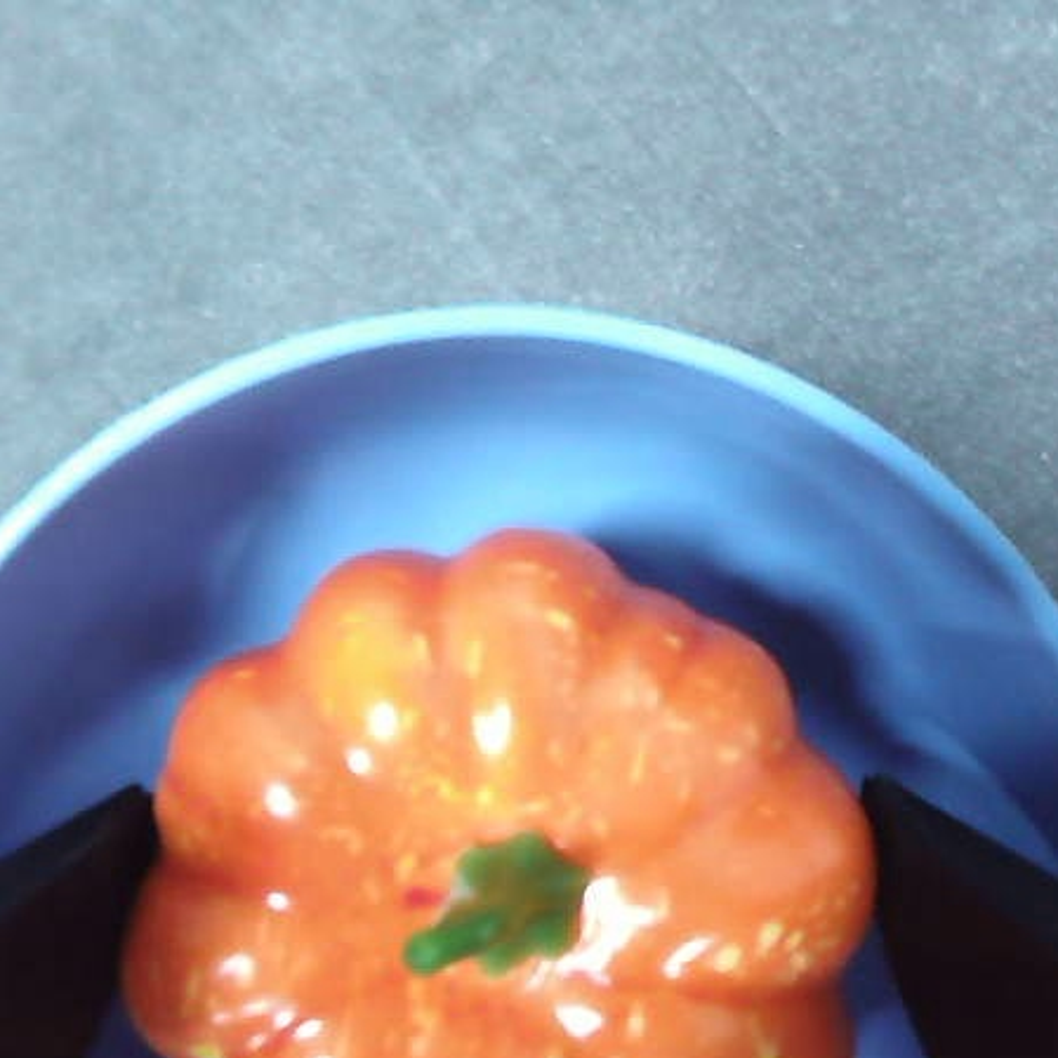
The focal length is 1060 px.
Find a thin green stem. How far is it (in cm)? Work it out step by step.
Pixel: (496, 903)
Edges: (453, 888), (556, 954)
Apparent size = √((556 − 453)² + (954 − 888)²) = 122 px
Physical size ≈ 1.1 cm
Depth = focal length × physical size ÷ apparent size = 1060 × 1.1 ÷ 122 = 9.6 cm
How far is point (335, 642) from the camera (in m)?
0.106
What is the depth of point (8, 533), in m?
0.107
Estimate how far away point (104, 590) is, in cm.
12.5
